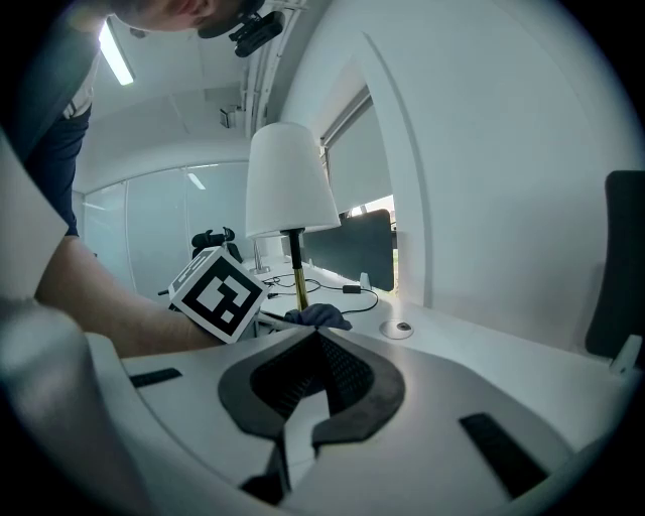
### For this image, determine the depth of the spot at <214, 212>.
1.95 meters.

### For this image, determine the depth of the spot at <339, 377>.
0.08 meters.

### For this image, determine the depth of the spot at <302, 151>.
0.19 meters.

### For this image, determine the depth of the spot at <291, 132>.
0.19 meters.

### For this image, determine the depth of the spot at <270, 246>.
2.32 meters.

